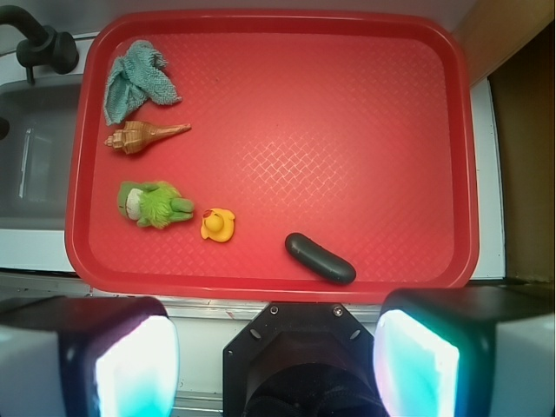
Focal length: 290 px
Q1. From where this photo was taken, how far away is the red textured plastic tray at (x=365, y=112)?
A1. 29.1 centimeters

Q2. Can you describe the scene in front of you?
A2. I'm looking down at a red tray holding a teal cloth, a tan spiral shell, a fuzzy green plush toy, a yellow rubber duck and a dark, rounded, elongated object. To the left is a grey sink with a dark faucet, and the tray's right half is mostly empty.

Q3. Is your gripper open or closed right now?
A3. Open, with the fingers wide apart

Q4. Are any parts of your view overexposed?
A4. Yes, the glowing areas on the two gripper fingers at the bottom are washed out to white.

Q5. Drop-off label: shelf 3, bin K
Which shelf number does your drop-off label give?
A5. Shelf 3

